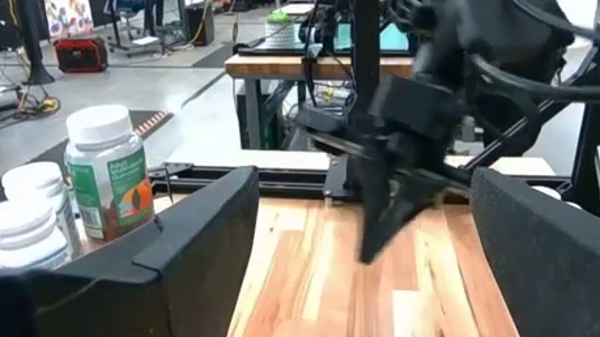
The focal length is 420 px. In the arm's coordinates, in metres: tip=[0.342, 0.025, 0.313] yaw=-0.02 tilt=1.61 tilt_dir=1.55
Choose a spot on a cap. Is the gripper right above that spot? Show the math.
Cap: at (98, 123)
Where the gripper would land: below the image
Gap right in the image ≈ -0.215 m
Gap up in the image ≈ 0.241 m
Image right, in the arm's axes = (cos(yaw), sin(yaw)) = (cos(-0.02), sin(-0.02)) = (1.000, -0.020)
Image up, in the arm's axes = (-sin(yaw), cos(yaw)) = (0.020, 1.000)
Move = gap right × image right + gap up × image up = -0.215 × (1.000, -0.020) + 0.241 × (0.020, 1.000) = (-0.210, 0.245) m
New position = tip + move = (0.342, 0.025) + (-0.210, 0.245) = (0.132, 0.270) m
Length of the move = √((-0.210)² + 0.245²) = 0.323 m
Lined up (within 0.02 m)? 0.323 ≥ 0.02, so no
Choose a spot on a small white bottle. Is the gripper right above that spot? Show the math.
Small white bottle: at (25, 239)
Where the gripper would land: below the image
Gap right in the image ≈ -0.225 m
Gap up in the image ≈ 0.147 m
Image right, in the arm's axes = (cos(yaw), sin(yaw)) = (cos(-0.02), sin(-0.02)) = (1.000, -0.020)
Image up, in the arm's axes = (-sin(yaw), cos(yaw)) = (0.020, 1.000)
Move = gap right × image right + gap up × image up = -0.225 × (1.000, -0.020) + 0.147 × (0.020, 1.000) = (-0.222, 0.151) m
New position = tip + move = (0.342, 0.025) + (-0.222, 0.151) = (0.120, 0.176) m
Length of the move = √((-0.222)² + 0.151²) = 0.268 m
Lined up (within 0.02 m)? 0.268 ≥ 0.02, so no
